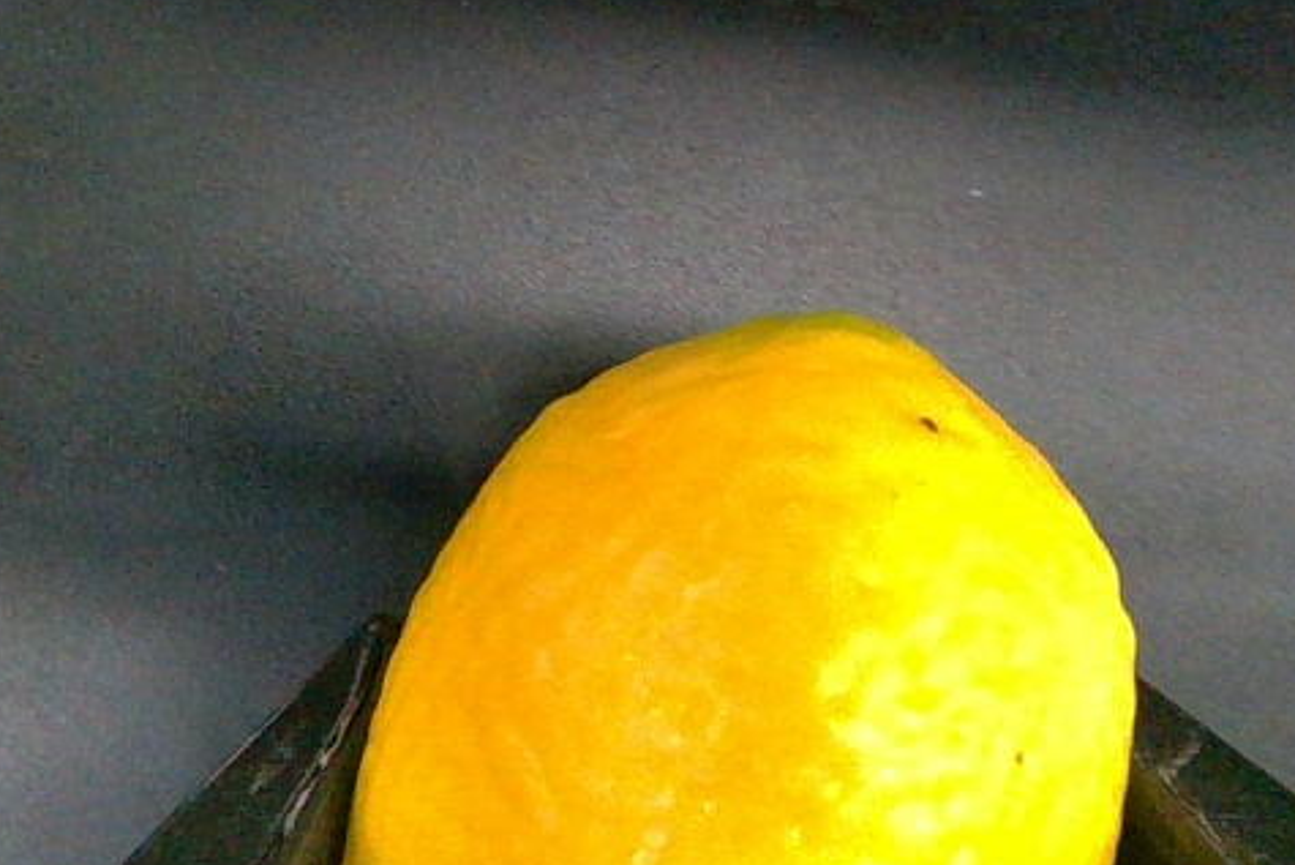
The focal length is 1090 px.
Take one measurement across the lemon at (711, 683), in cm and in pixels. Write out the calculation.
Physical size ~ 5.1 cm
Edges: (385, 683), (1135, 683)
Size in pixels = 1135 - 385 = 750 px
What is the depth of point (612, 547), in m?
0.07
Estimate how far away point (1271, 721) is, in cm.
11.7
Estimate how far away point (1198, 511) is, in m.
0.12
